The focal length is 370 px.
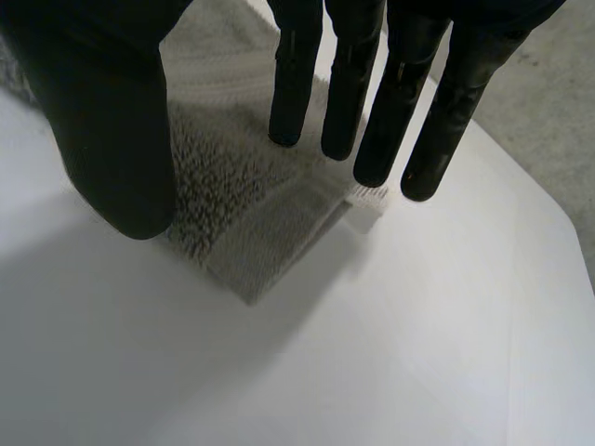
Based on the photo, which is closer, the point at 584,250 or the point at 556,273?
the point at 556,273

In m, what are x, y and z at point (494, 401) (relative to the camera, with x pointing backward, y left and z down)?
(-0.186, -0.103, 0.093)

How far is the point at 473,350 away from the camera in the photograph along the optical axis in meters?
0.200

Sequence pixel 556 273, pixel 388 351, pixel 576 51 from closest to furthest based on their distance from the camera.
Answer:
pixel 388 351 < pixel 556 273 < pixel 576 51

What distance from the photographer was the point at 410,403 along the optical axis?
15.5 cm

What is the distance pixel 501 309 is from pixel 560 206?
44.1 centimetres

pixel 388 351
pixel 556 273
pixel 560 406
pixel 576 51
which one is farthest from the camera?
pixel 576 51

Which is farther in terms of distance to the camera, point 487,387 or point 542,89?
point 542,89

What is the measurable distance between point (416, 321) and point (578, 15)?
543 mm

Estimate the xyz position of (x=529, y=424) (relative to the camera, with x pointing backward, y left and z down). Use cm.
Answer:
(-19.2, -12.5, 10.8)

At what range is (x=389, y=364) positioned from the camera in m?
0.161

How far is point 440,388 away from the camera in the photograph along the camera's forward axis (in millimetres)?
169

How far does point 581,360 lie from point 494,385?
0.141 m

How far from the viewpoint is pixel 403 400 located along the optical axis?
0.154 metres

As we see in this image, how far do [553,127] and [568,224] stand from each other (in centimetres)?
14.7

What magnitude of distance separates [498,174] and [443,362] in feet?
1.223

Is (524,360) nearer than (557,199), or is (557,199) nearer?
(524,360)

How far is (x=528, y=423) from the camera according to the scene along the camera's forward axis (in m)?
0.192

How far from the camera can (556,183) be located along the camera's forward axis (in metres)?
0.571

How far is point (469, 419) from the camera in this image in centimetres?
16.9

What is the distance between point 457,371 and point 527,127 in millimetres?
518

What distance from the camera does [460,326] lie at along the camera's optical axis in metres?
0.205

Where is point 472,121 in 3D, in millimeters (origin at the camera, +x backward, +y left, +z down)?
(-585, -287, -159)
